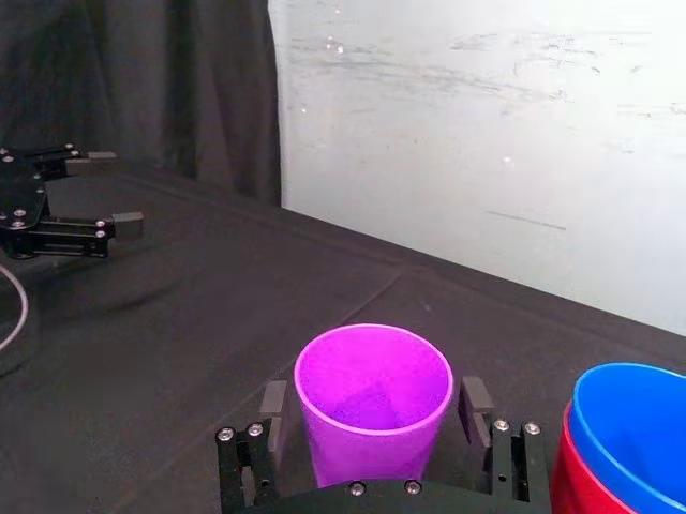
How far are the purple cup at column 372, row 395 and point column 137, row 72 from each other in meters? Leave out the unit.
0.713
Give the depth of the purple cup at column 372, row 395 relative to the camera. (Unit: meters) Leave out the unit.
0.214
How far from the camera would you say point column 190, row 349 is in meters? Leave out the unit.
0.302
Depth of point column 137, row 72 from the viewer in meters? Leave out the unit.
0.694
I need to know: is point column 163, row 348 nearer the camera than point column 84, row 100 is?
Yes
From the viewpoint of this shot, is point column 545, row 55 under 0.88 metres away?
Yes
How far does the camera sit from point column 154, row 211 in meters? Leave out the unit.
0.528
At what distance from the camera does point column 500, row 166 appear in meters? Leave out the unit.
0.650
